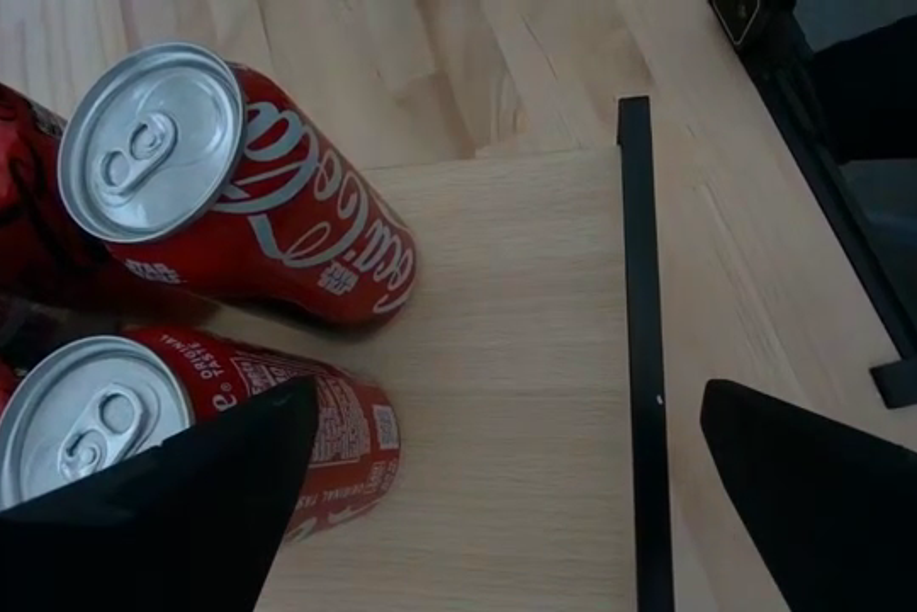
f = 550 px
Operator: In normalised coordinates running from -1 at the right edge to +1 at the left edge, is the silver can @ (97,407)'s horizontal coordinate positive or negative?
a. negative b. positive
Robot: b.
Operator: If this photo were mirrored left to right, would the red Coca-Cola can @ (221,198) end up on the right half?
a. no b. yes
Robot: b.
Operator: If this image were projected onto a see-through screen, is the silver can @ (97,407) on the left or right for viewers on the projector's side?
a. right b. left
Robot: b.
Operator: Which of the red Coca-Cola can @ (221,198) or the silver can @ (97,407) sits with a smaller gap to the image's upper border?
a. the red Coca-Cola can b. the silver can
Robot: a.
